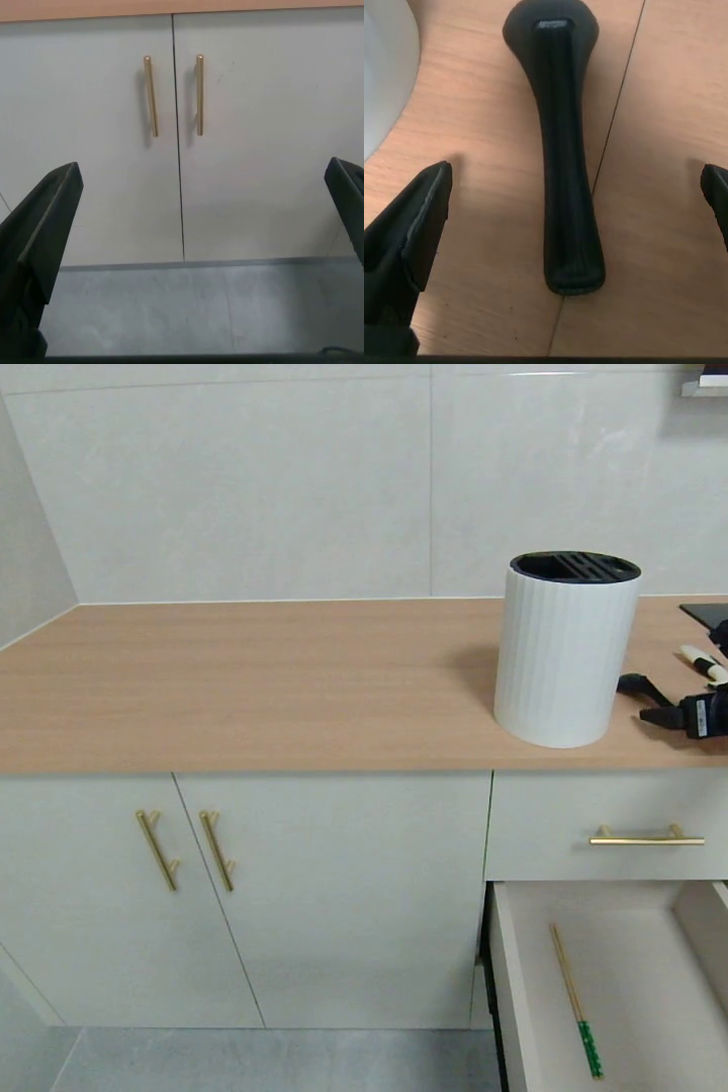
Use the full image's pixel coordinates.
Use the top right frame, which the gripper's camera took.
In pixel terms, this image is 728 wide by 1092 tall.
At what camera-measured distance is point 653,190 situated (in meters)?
0.148

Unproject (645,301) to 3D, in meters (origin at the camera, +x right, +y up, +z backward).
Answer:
(0.039, -0.047, -0.128)

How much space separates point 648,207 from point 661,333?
0.166 ft

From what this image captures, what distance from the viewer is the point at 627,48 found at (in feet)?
0.572

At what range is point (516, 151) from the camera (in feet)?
0.509

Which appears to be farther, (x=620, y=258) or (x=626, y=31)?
(x=626, y=31)

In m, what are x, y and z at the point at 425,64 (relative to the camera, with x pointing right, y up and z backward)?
(-0.064, 0.062, -0.174)

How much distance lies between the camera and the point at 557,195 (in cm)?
13.5

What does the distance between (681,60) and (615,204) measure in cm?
9.0

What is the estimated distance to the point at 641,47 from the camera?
17.4cm

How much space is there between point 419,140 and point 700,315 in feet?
0.472

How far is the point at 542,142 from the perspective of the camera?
0.145 metres

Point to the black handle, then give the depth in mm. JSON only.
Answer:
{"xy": [564, 151], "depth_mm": 141}

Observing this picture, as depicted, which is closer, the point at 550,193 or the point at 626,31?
the point at 550,193

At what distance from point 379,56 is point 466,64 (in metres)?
0.044

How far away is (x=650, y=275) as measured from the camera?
5.19 inches

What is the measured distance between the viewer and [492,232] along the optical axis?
0.140 m
